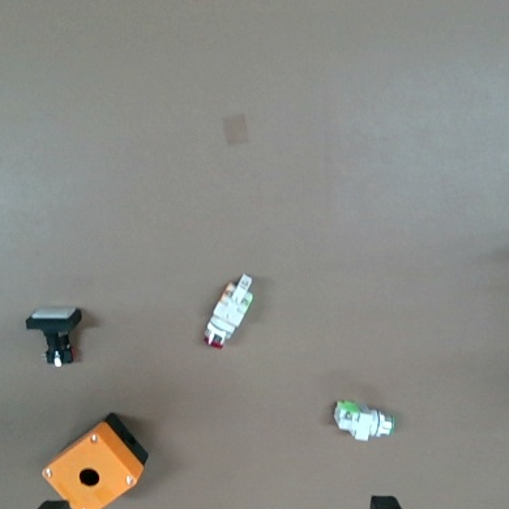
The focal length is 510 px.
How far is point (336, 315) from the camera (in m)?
0.566
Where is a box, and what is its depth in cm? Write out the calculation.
Position in the image: (93, 466)
Endpoints: (77, 441), (119, 497)
Size in the image = sqrt((119 - 77)^2 + (497 - 441)^2) = 70 px
True size: about 7.5 cm
Depth = focal length * true size / size in the image = 510 * 7.5 / 70 = 54.6 cm
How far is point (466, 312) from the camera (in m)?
0.565
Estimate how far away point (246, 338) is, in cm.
57.1
